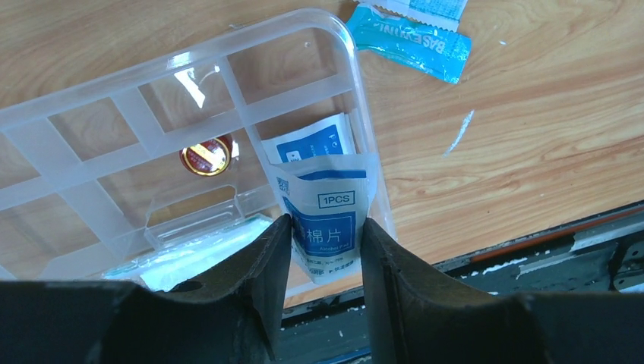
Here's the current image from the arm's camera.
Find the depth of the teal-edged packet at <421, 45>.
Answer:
About 16.8 cm.
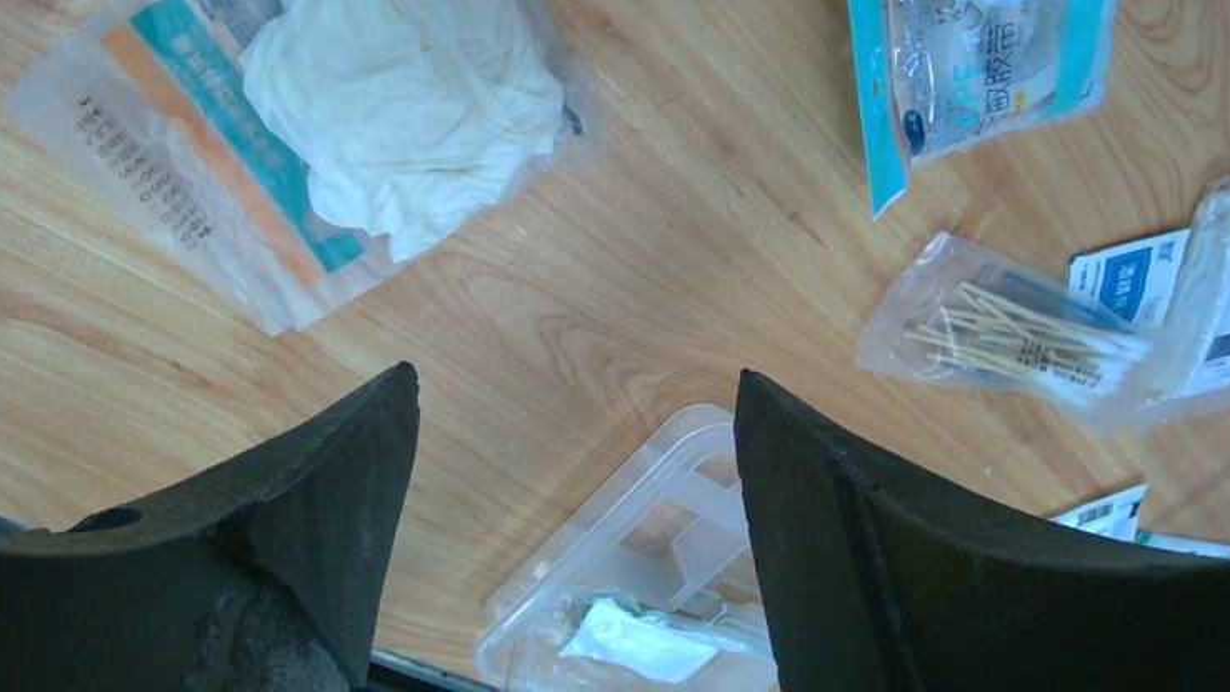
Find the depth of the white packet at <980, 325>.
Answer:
About 27.7 cm.
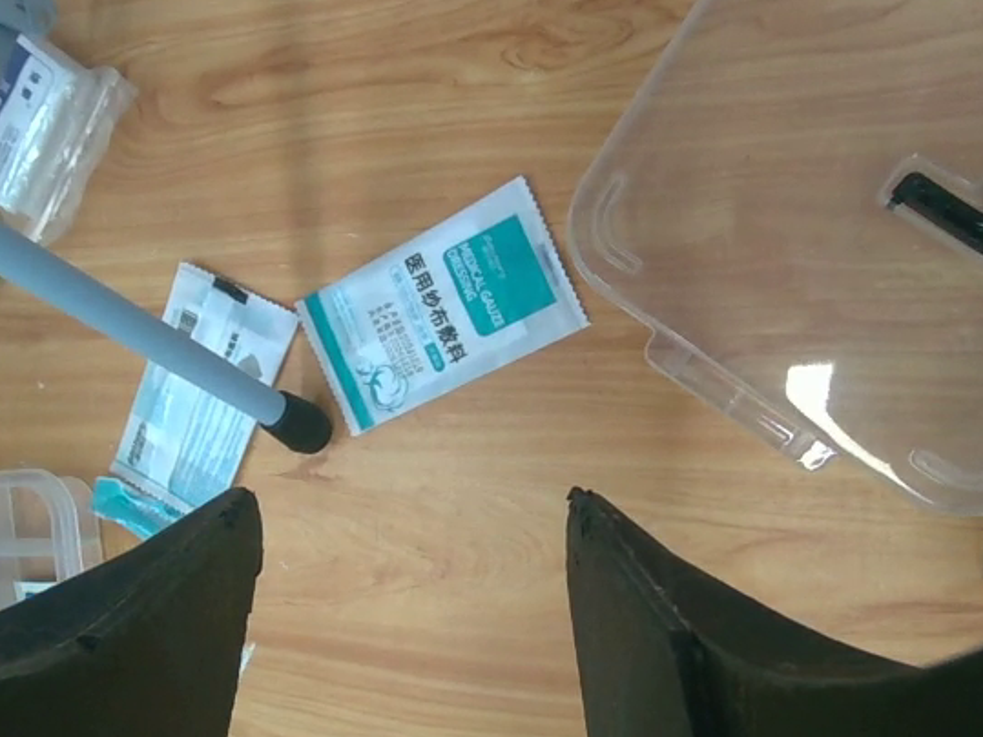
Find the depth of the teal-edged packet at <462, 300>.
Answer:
About 29.5 cm.
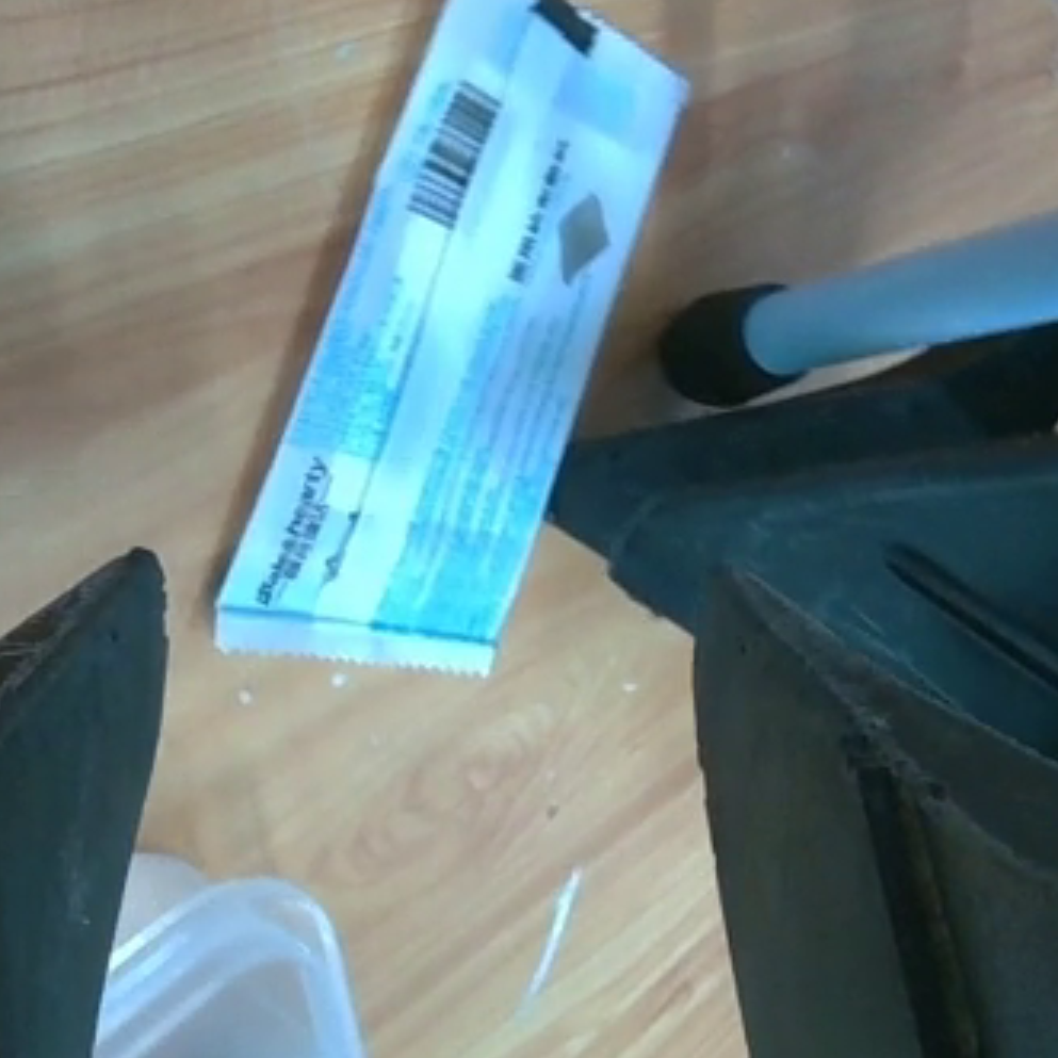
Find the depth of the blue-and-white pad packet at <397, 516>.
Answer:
About 20.7 cm.
